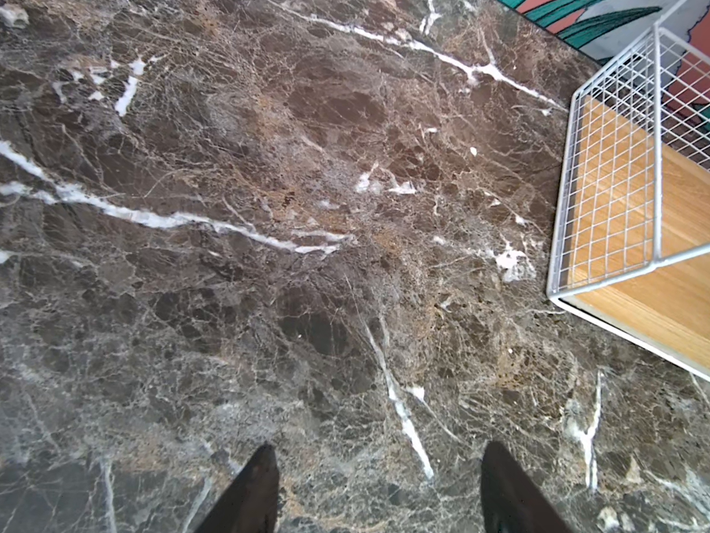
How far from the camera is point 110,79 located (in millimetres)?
232

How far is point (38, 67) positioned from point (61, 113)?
0.030m

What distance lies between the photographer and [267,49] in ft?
0.879

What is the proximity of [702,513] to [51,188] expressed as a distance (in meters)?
0.446

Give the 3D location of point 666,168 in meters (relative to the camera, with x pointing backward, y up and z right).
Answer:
(-0.336, 0.084, 0.286)

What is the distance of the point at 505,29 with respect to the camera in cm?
34.7

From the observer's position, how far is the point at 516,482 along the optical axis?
0.256 feet

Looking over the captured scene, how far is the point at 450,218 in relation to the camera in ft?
0.896

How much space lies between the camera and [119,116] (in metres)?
0.228

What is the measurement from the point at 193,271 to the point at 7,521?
118 millimetres

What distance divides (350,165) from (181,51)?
0.417ft

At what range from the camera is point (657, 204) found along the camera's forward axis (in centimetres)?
21.5

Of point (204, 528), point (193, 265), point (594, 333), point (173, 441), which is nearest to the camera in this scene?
point (204, 528)

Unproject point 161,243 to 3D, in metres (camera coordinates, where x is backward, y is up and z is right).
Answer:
(-0.217, 0.012, -0.104)

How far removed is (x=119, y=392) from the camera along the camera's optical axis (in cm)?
19.5

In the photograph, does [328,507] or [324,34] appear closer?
[328,507]

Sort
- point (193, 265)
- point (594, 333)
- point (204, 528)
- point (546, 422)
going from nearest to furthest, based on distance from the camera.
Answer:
1. point (204, 528)
2. point (193, 265)
3. point (546, 422)
4. point (594, 333)

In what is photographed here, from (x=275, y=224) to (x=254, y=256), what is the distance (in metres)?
0.023

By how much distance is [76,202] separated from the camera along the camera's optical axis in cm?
21.1

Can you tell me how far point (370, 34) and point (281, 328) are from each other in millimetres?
224

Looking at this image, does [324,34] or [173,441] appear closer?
[173,441]

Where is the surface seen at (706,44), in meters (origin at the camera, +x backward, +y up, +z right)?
(-0.363, 0.210, 0.358)

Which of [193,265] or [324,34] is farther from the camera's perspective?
[324,34]
